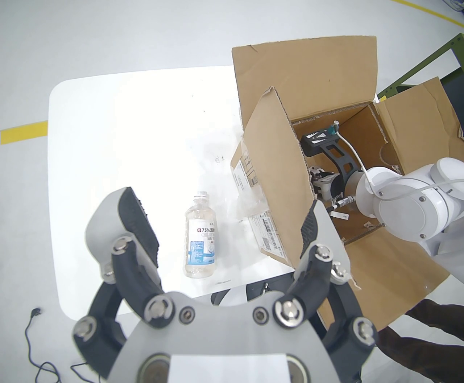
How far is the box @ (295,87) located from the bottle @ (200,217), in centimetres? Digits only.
29.4

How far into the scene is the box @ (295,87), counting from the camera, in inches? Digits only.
10.6

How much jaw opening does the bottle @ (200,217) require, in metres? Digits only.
0.062

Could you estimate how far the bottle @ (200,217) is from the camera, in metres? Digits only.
0.372

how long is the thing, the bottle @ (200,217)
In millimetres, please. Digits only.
186

